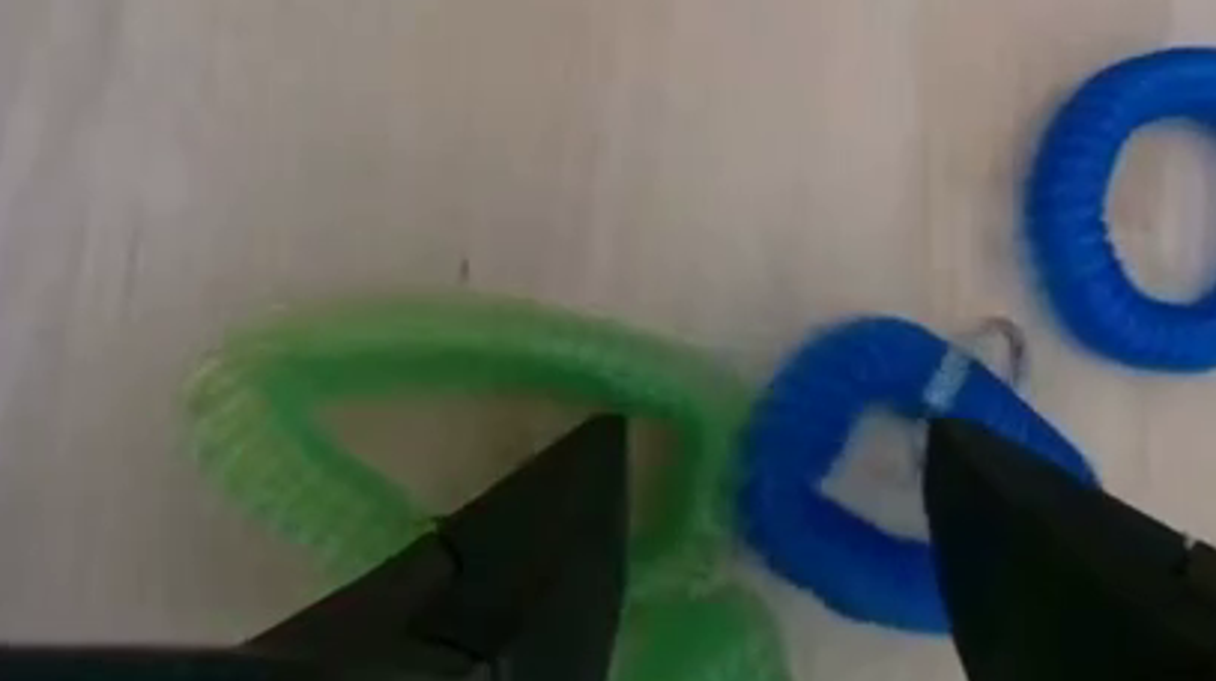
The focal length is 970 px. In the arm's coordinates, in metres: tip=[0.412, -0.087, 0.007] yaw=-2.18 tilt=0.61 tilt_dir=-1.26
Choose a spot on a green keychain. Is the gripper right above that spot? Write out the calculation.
Green keychain: at (700, 676)
Going straight down, the gripper lands at: (765, 463)
Offset right in the picture ≈ -0.008 m
Offset up in the picture ≈ -0.024 m
Picture right, in the arm's axes = (cos(yaw), sin(yaw)) = (cos(-2.18), sin(-2.18)) = (-0.572, -0.820)
Picture up, in the arm's axes = (-sin(yaw), cos(yaw)) = (0.820, -0.572)
Move = offset right × picture right + offset up × picture up = -0.008 × (-0.572, -0.820) + (-0.024) × (0.820, -0.572) = (-0.015, 0.020) m
Goal = tip + move = (0.412, -0.087) + (-0.015, 0.020) = (0.397, -0.067) m
Length of the move = √((-0.015)² + 0.020²) = 0.025 m
Lined up (within 0.02 m)? 0.025 ≥ 0.02, so no
